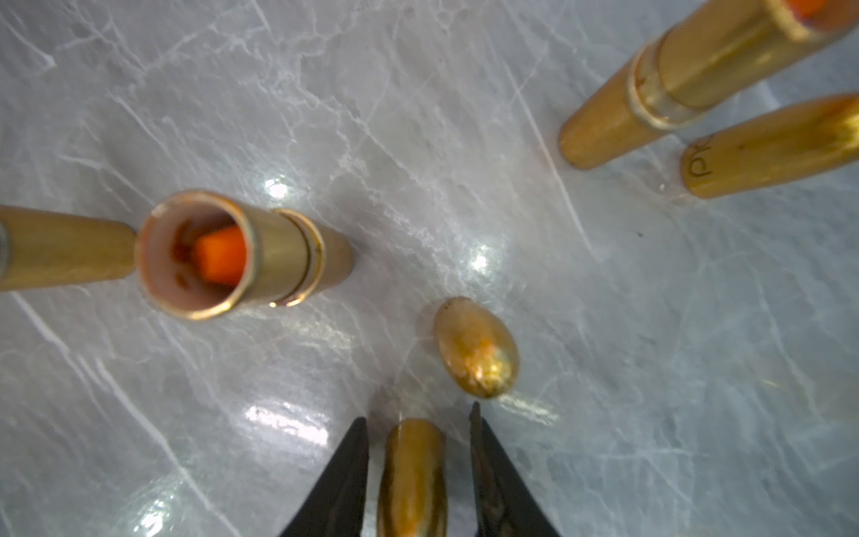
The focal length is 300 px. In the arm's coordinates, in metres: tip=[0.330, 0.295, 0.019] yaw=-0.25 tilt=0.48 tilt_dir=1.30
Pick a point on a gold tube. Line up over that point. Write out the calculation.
Gold tube: pixel (67, 247)
Going straight down, the gripper lands at: (422, 434)
Offset right in the picture ≈ -0.092 m
Offset up in the picture ≈ 0.054 m
Picture right, in the arm's axes = (cos(yaw), sin(yaw)) = (cos(-0.25), sin(-0.25)) = (0.969, -0.247)
Picture up, in the arm's axes = (-sin(yaw), cos(yaw)) = (0.247, 0.969)
Move = offset right × picture right + offset up × picture up = -0.092 × (0.969, -0.247) + 0.054 × (0.247, 0.969) = (-0.076, 0.075) m
Target = tip + move = (0.330, 0.295) + (-0.076, 0.075) = (0.254, 0.370) m
Length of the move = √((-0.076)² + 0.075²) = 0.107 m
Lined up before moving (within 0.02 m)? 0.107 ≥ 0.02, so no
